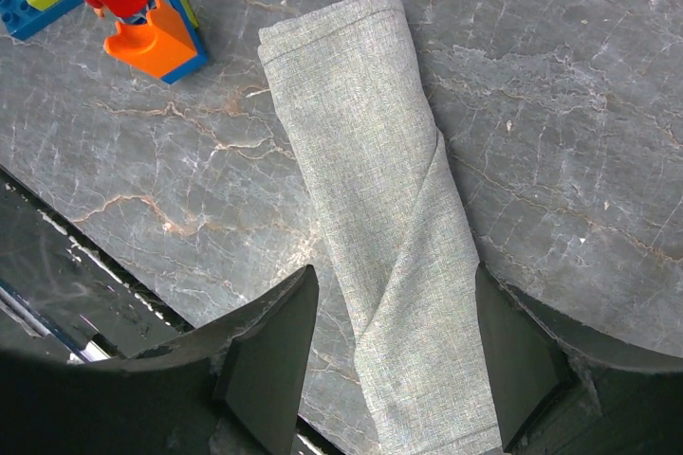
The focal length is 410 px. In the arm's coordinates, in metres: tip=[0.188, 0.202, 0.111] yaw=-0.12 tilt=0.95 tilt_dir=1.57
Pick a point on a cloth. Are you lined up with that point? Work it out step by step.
Cloth: at (336, 54)
Going straight down, the gripper lands at: (419, 266)
Gap right in the image ≈ -0.049 m
Gap up in the image ≈ 0.122 m
Image right, in the arm's axes = (cos(yaw), sin(yaw)) = (cos(-0.12), sin(-0.12)) = (0.993, -0.120)
Image up, in the arm's axes = (-sin(yaw), cos(yaw)) = (0.120, 0.993)
Move = gap right × image right + gap up × image up = -0.049 × (0.993, -0.120) + 0.122 × (0.120, 0.993) = (-0.034, 0.127) m
New position = tip + move = (0.188, 0.202) + (-0.034, 0.127) = (0.154, 0.329) m
Length of the move = √((-0.034)² + 0.127²) = 0.131 m
Lined up (within 0.02 m)? 0.131 ≥ 0.02, so no
